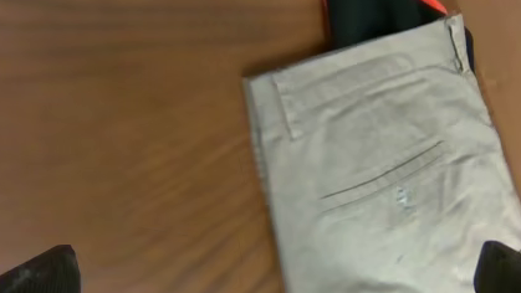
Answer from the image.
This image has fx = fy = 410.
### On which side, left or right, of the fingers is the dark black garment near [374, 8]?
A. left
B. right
B

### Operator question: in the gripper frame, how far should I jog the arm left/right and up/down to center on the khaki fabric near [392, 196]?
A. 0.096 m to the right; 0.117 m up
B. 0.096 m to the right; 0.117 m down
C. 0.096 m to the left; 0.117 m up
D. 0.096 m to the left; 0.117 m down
B

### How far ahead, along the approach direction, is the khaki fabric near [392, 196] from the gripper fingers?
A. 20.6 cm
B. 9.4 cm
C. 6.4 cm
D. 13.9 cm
A

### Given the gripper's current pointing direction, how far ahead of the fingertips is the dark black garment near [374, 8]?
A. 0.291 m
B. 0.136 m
A

